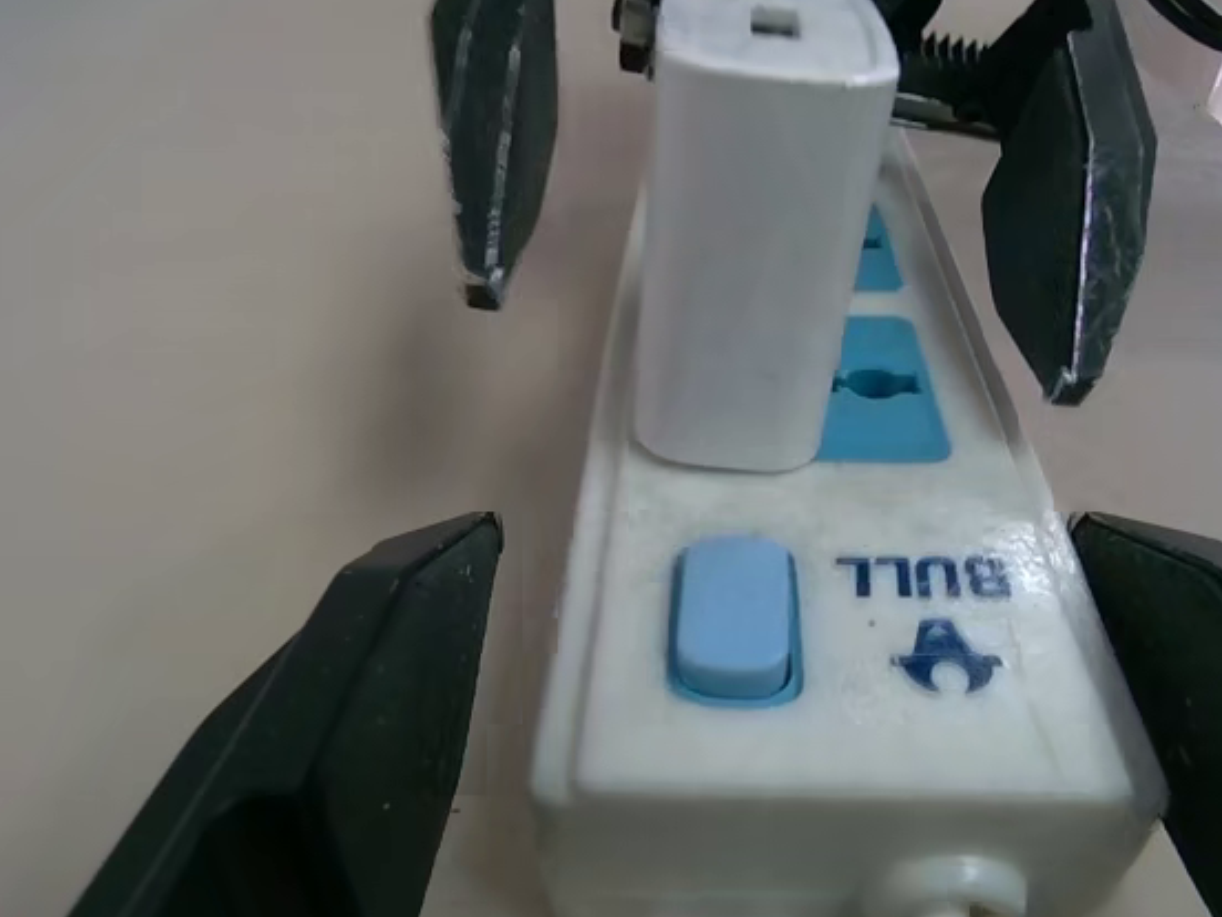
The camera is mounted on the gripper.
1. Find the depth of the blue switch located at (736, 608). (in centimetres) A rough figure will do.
About 9 cm.
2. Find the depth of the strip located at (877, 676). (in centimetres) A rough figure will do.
The strip located at (877, 676) sits about 8 cm away.
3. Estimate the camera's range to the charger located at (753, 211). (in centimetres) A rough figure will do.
8 cm from the camera.
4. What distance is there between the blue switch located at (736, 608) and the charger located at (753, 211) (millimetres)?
Somewhere around 39 mm.
